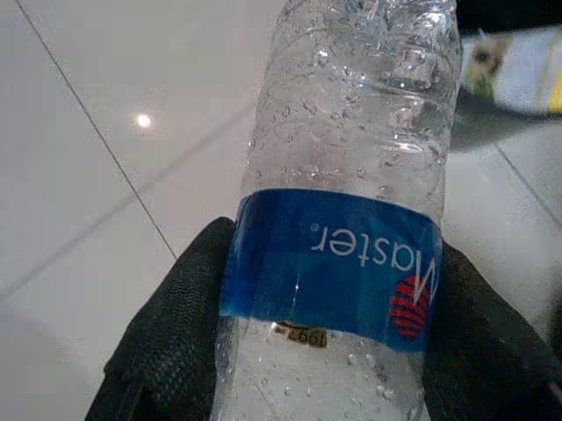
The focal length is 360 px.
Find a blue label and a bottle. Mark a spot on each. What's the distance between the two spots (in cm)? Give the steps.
Blue label: pixel (320, 259), depth ~ 6.6 cm
Bottle: pixel (330, 284), depth ~ 6.5 cm
Difference across the image ~ 0.5 cm
Depth difference = 6.6 - 6.5 = 0.1 cm
Distance = sqrt(difference across the image**2 + depth difference**2) = sqrt(0.5**2 + 0.1**2) = 0.5 cm
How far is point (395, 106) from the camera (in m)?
0.087
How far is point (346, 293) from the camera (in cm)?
6.5
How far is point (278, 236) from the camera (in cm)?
6.9
